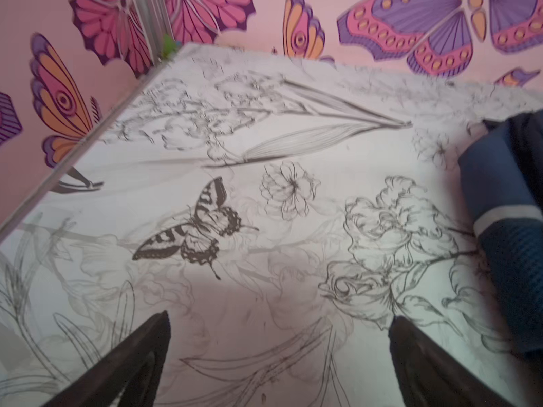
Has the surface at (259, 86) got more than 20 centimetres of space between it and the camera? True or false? True
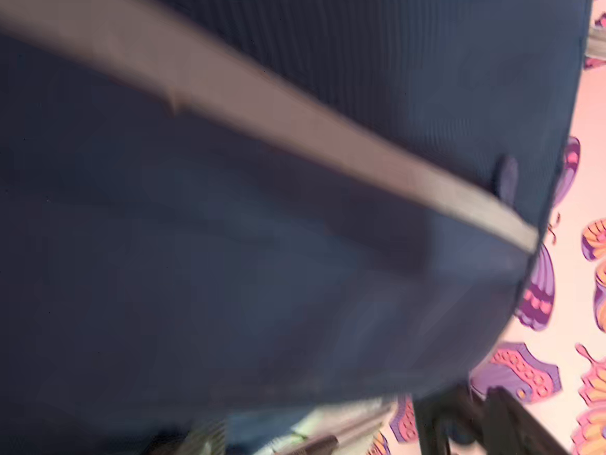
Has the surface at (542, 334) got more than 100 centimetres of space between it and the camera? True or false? False
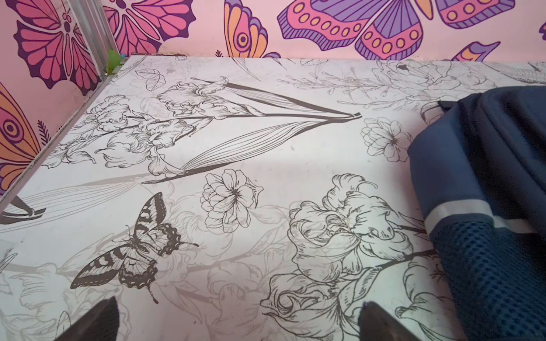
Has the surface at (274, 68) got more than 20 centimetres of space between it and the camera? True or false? True
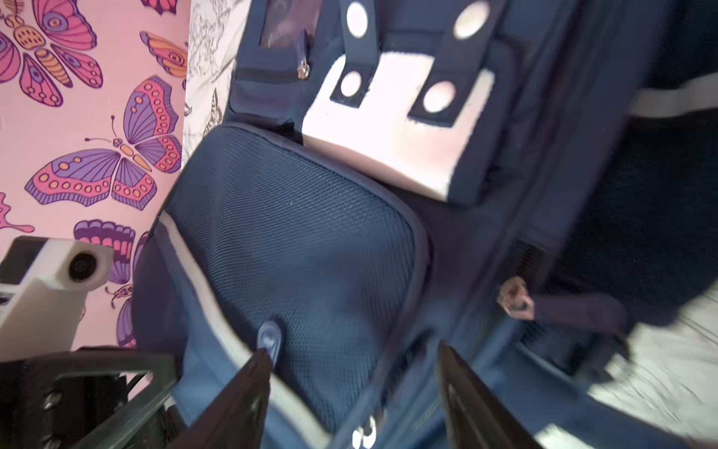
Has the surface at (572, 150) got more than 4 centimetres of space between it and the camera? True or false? True
